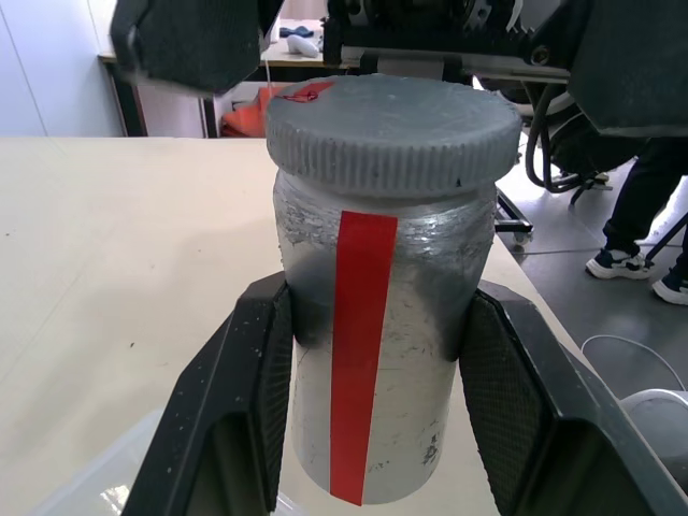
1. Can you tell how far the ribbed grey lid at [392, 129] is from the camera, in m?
Its depth is about 0.065 metres.
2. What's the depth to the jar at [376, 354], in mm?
The camera is 81 millimetres from the jar at [376, 354].
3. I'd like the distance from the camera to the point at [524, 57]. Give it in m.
Maybe 0.109 metres.
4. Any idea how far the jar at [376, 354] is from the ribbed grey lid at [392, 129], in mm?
The distance is about 41 millimetres.
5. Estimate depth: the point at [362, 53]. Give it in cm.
I'd estimate 12.1 centimetres.
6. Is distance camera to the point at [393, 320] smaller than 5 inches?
yes
